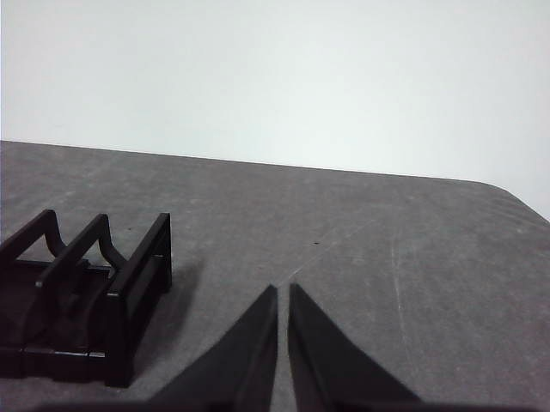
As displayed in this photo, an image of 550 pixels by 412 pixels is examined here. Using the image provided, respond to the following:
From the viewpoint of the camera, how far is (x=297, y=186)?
2.124ft

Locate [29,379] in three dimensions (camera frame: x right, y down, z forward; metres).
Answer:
(-0.172, 0.120, 0.264)

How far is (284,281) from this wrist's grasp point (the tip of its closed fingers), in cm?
27.8

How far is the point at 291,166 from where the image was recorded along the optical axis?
2.415ft

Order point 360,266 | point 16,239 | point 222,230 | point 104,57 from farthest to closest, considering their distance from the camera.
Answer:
point 104,57 > point 222,230 > point 360,266 > point 16,239

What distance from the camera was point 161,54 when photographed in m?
0.664

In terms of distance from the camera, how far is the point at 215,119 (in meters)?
0.706

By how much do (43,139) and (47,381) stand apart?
594 mm

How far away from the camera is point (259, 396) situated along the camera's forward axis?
0.087m

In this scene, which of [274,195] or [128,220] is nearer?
[128,220]

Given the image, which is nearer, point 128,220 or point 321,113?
point 128,220

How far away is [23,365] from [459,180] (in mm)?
726

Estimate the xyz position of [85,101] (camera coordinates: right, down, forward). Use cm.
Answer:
(-35.2, -18.5, 69.8)

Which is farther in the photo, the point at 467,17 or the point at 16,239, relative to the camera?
the point at 467,17

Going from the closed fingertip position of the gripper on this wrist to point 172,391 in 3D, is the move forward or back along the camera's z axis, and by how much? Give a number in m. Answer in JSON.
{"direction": "back", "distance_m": 0.054}

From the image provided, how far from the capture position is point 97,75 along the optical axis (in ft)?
2.229

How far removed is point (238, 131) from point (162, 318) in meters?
0.449

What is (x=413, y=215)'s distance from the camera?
580mm

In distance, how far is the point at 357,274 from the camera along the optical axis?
16.57 inches

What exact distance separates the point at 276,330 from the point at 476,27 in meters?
0.702

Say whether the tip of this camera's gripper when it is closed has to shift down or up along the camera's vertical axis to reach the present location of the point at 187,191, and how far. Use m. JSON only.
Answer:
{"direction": "up", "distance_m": 0.049}

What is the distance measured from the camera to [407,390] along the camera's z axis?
2.73 inches

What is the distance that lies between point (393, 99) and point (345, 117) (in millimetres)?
88

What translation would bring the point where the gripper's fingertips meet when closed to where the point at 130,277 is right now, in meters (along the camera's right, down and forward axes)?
(-0.100, 0.018, 0.132)

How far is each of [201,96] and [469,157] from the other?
0.506 meters

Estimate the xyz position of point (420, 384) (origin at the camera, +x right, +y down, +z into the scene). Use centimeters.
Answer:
(10.4, 13.5, 29.3)

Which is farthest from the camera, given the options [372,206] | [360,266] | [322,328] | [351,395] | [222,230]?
[372,206]
